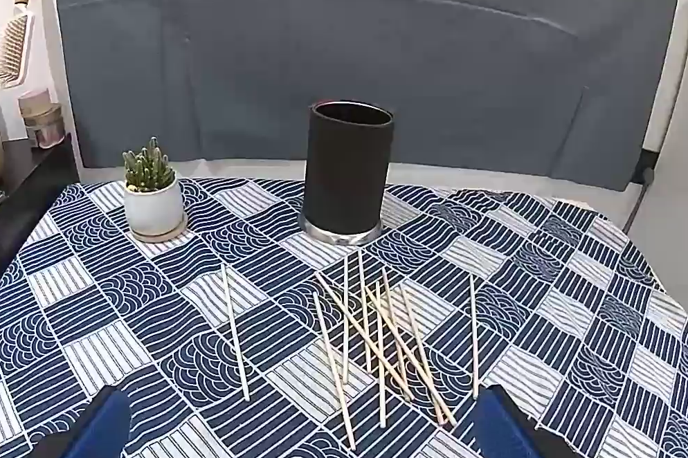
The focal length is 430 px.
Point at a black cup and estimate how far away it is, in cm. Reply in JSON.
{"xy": [349, 136], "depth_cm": 47.1}
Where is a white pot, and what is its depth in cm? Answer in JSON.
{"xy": [153, 211], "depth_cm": 50.7}
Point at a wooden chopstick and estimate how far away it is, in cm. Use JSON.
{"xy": [333, 370], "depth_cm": 39.0}
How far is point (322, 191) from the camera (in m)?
0.528
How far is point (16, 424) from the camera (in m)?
0.311
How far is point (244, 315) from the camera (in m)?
0.445
